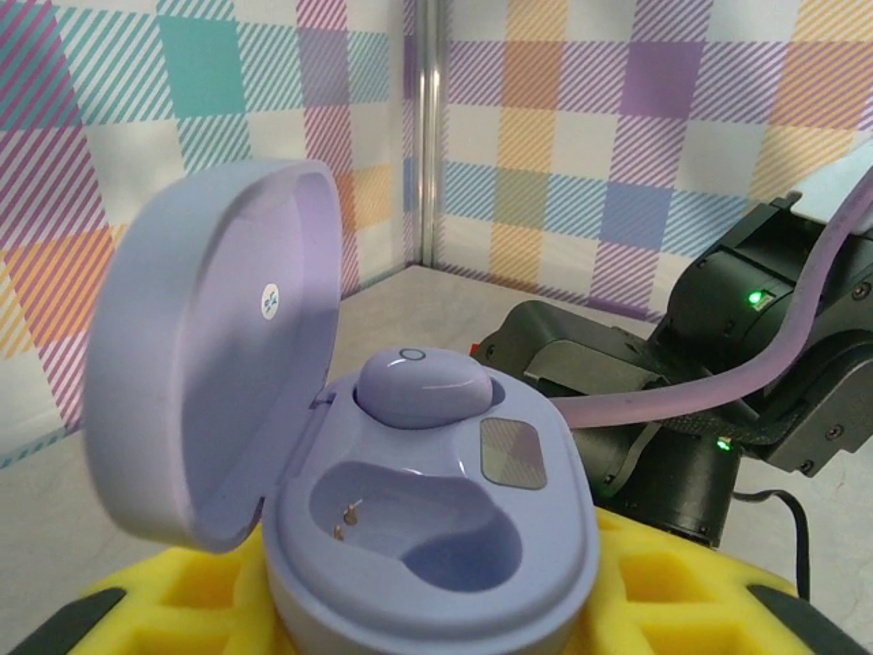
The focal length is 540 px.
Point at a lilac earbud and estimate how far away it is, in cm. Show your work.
Location: (411, 388)
Edge pixels: (356, 388), (491, 388)
Apparent span = 491 - 356 = 135 px
True span ~ 2.1 cm
Depth = focal length * true span / apparent span = 540 * 2.1 / 135 = 8.4 cm
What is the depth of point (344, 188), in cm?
75.5
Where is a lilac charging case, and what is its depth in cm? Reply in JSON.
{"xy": [465, 553], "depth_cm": 6.2}
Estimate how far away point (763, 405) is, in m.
0.190
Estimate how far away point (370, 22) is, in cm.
71.5
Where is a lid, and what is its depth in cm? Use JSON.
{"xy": [165, 354], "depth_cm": 4.2}
